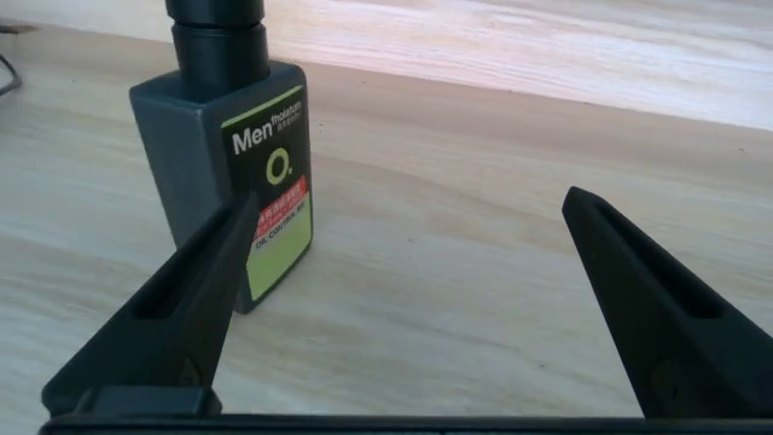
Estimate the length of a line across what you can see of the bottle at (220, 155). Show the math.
Actual size ~ 6.5 cm
Edge pixels: (148, 159), (310, 151)
Apparent size = sqrt((310 - 148)**2 + (159 - 151)**2) = 162 px
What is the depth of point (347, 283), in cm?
20.7
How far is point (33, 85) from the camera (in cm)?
39.3
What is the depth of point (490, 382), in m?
0.17
